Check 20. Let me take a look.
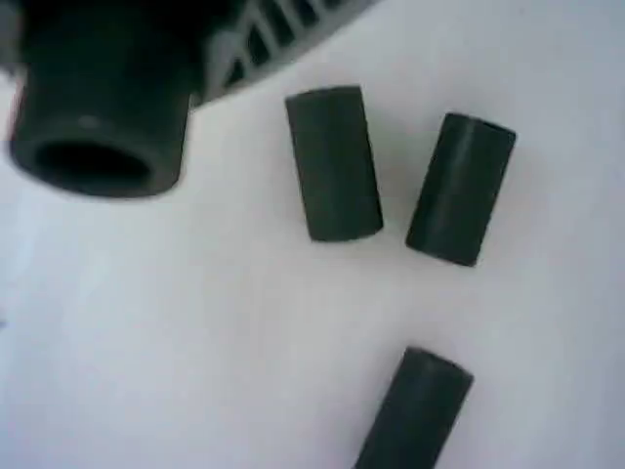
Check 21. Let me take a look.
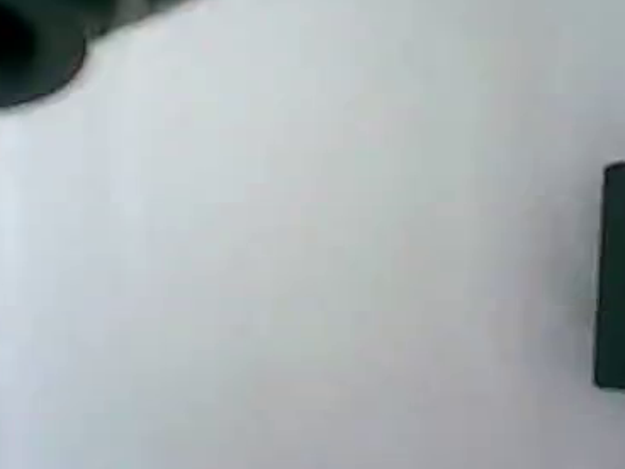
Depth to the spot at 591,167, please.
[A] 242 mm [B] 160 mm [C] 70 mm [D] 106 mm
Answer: A
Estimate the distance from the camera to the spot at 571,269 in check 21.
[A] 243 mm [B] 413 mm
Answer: A
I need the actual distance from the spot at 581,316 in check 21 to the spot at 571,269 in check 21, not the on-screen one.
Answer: 15 mm
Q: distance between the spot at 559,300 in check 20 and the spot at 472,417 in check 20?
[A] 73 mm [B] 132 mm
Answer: A
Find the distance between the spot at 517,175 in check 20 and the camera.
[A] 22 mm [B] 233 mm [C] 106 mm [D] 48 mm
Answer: B
